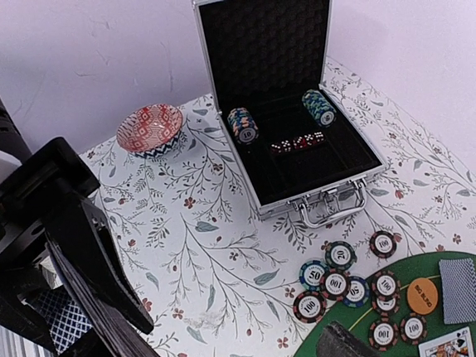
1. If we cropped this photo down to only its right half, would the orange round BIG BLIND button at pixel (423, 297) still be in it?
yes
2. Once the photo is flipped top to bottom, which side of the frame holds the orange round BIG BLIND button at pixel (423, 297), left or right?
right
